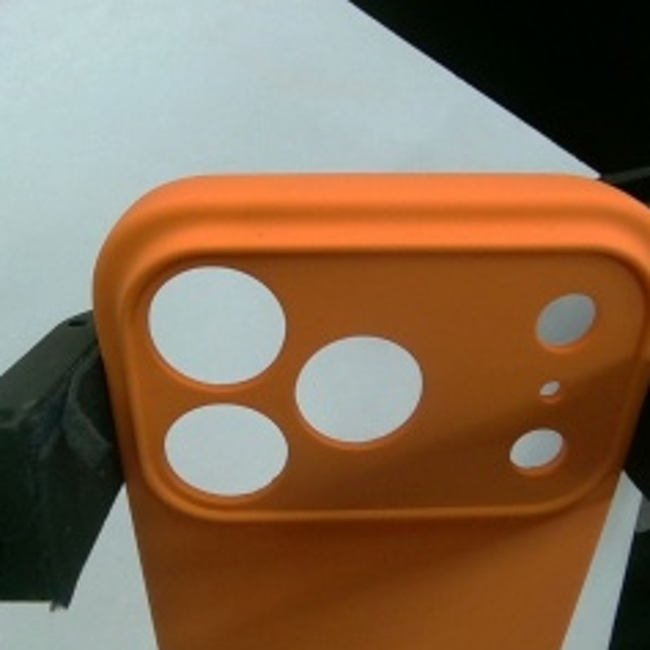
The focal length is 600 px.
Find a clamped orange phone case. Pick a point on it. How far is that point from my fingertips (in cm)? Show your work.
Where the fingertips would meet: at (360, 339), depth ≈ 11.2 cm
Clamped orange phone case: at (341, 357), depth ≈ 32.3 cm
Forward = object depth - fingertip depth = 32.3 - 11.2 = 21.1 cm
Right of the fingertips ≈ 0.9 cm
Down from the fingertips ≈ 1.4 cm
Straight-line distance = √(forward² + right² + down²) = √(21.1² + 0.9² + 1.4²) = 21.2 cm
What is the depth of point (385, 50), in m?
0.498
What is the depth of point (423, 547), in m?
0.083
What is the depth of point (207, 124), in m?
0.384
